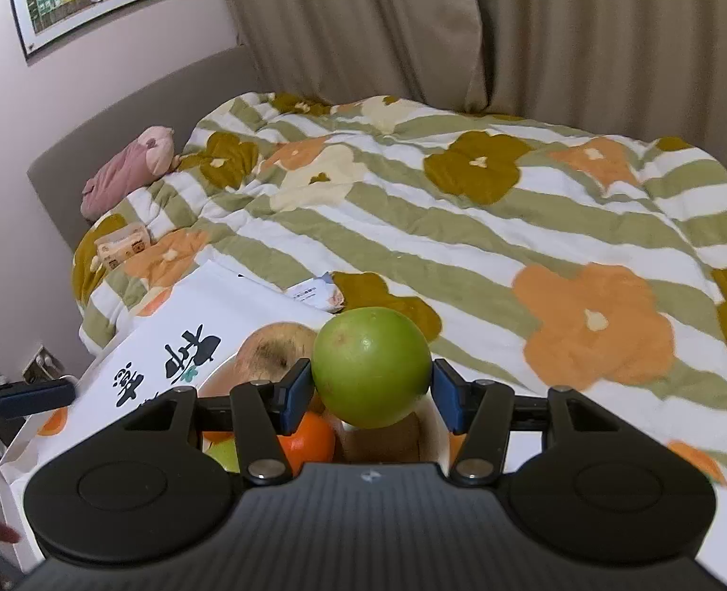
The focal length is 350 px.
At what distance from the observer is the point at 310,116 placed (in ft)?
4.04

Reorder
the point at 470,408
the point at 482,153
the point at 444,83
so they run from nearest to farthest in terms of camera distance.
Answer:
the point at 470,408, the point at 482,153, the point at 444,83

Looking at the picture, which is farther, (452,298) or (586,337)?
(452,298)

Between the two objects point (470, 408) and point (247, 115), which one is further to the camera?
point (247, 115)

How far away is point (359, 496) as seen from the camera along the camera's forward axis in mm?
52

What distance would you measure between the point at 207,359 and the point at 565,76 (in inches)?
44.75

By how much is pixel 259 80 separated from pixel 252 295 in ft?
4.79

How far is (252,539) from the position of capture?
41mm

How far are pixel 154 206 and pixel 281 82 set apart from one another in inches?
35.78

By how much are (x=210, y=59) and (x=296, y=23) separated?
392 mm

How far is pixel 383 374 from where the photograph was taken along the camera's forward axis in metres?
0.12

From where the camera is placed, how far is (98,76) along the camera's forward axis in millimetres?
850

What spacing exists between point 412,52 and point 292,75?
64.5 cm

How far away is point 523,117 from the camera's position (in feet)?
3.15

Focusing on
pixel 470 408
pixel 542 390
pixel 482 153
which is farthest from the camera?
pixel 482 153

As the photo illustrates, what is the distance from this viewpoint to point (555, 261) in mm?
534

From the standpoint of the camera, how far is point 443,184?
0.76m

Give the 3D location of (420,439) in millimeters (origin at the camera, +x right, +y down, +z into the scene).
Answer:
(36, 93, 212)

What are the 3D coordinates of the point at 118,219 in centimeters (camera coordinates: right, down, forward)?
(-73.4, -22.1, 85.5)

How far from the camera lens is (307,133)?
3.730 feet

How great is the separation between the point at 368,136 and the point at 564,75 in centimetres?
64.2

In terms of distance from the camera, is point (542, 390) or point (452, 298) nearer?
point (542, 390)

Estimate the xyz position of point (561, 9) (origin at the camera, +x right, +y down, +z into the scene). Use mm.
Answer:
(552, -794, 620)
